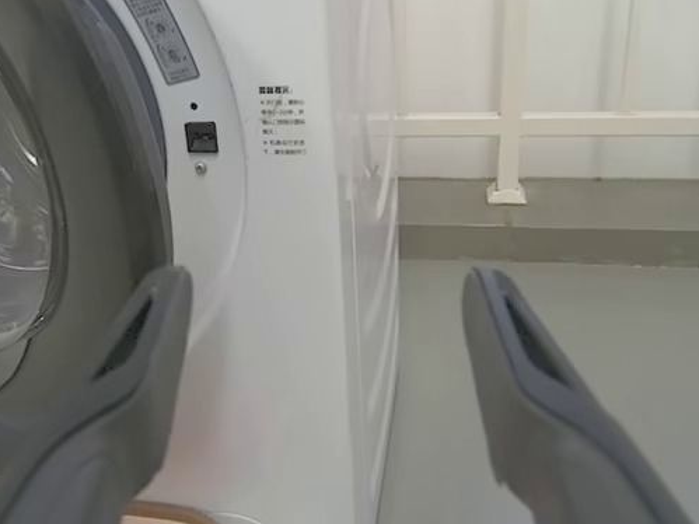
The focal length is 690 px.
Q: depth from camera for the spot at (x=238, y=467)
A: Around 585mm.
Q: which is deeper the spot at (x=573, y=301) or the spot at (x=250, y=60)
A: The spot at (x=573, y=301).
Q: Let me know the depth of the spot at (x=69, y=322).
A: Around 468mm.
Q: Roughly how far is the spot at (x=69, y=322) from the spot at (x=514, y=49) in the actual scene?
A: Around 1077mm.
Q: From this vantage point, how far off is the spot at (x=60, y=321)?
A: Around 475mm.
Q: How far would I have to move to get from the spot at (x=653, y=140) to the spot at (x=250, y=60) in a straight line?
A: Around 1278mm.
Q: How far does the spot at (x=514, y=49) lie from the point of view of this shot?
A: Around 1309mm.
Q: Camera-to-spot at (x=653, y=140) range?
A: Around 1490mm.
